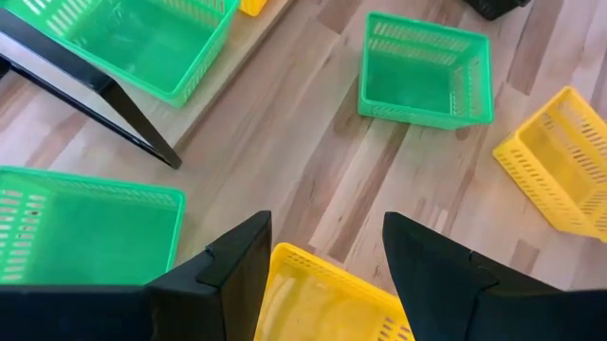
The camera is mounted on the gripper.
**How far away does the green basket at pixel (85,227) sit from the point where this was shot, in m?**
0.297 m

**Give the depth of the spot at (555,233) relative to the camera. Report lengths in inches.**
15.0 in

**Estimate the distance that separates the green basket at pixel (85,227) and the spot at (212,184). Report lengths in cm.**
12.7 cm

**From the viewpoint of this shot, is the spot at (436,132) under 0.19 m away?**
nope

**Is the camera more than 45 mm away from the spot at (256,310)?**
yep

